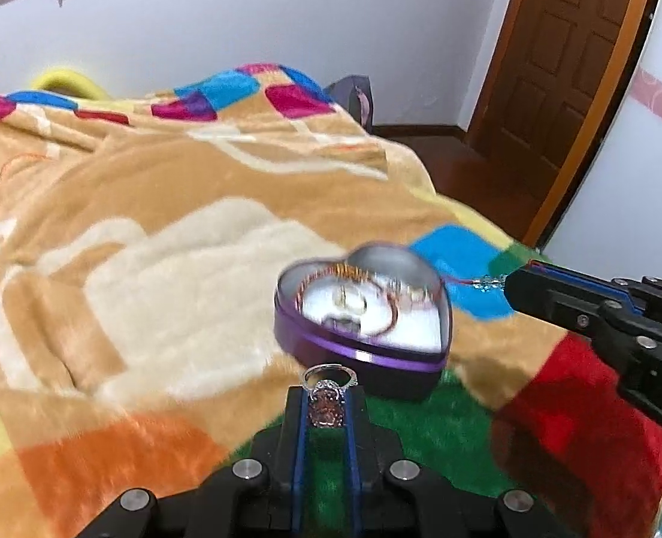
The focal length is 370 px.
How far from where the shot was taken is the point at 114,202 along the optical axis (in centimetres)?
25.4

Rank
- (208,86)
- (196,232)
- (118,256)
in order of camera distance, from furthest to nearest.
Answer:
(208,86) > (196,232) > (118,256)

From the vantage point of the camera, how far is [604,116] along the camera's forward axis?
2.573ft

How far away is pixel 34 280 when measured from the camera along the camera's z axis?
7.72 inches

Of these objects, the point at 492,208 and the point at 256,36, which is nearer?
the point at 256,36

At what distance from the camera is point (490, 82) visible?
175.5cm

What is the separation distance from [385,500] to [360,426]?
0.03 metres

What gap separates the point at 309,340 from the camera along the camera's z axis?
0.18 m

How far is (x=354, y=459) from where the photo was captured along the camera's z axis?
0.08m

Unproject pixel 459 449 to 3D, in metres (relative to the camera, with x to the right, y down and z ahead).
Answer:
(0.066, 0.089, 0.162)

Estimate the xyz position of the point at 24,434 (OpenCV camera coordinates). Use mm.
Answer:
(-136, 68, 107)

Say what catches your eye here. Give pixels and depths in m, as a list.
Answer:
- purple heart-shaped tin (357, 348): 0.172 m
- wooden door (573, 40): 1.209 m
- colourful patchwork blanket (147, 278): 0.226 m
- pinkish stone (326, 413): 0.118 m

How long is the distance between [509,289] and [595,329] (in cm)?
4.5

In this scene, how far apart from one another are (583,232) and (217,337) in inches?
47.70

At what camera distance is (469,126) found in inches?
78.41

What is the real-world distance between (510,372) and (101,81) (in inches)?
55.66

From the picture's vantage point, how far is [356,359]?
171 mm

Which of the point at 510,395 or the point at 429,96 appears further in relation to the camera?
the point at 429,96
